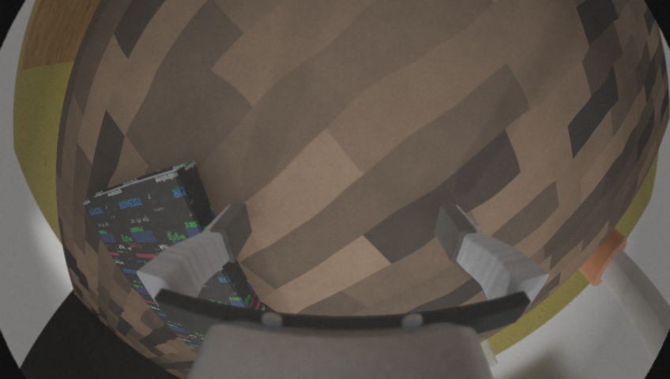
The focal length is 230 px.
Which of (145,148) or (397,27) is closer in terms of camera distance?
(397,27)

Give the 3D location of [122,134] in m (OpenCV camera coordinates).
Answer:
(-0.136, -0.035, 0.096)

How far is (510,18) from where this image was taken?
0.217 ft

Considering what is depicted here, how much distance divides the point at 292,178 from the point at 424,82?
0.076m

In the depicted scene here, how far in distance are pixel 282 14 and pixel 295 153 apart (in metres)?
0.065

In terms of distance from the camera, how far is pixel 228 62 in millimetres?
83

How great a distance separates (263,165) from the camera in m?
0.105

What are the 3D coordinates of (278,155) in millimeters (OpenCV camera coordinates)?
(-26, -16, 103)

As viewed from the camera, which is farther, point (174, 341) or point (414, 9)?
point (174, 341)

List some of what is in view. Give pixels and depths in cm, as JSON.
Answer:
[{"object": "book", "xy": [160, 226], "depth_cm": 10.3}]

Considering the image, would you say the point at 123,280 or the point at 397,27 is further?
the point at 123,280

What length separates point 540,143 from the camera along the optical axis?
9.4 cm

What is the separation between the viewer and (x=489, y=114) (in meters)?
0.090

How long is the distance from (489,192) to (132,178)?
8.87 inches

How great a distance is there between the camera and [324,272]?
134mm

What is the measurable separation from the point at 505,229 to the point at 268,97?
0.528 ft

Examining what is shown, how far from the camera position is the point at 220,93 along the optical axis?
3.53 inches

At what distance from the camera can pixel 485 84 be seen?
0.275 feet
